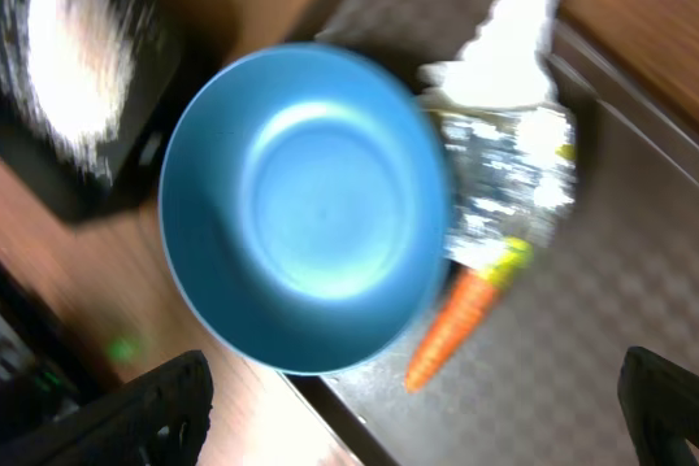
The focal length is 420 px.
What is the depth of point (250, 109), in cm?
28.5
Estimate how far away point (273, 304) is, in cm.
31.2
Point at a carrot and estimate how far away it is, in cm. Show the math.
Position in the image: (477, 288)
Opposite edges: (447, 301), (478, 325)
Apparent span = √((478 − 447)² + (325 − 301)²) = 39 px
Actual span ≈ 2.4 cm
Distance = focal length × actual span ÷ apparent span = 420 × 2.4 ÷ 39 = 25.8 cm
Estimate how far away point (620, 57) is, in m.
0.245
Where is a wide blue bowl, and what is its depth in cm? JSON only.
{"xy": [307, 204], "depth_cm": 30.3}
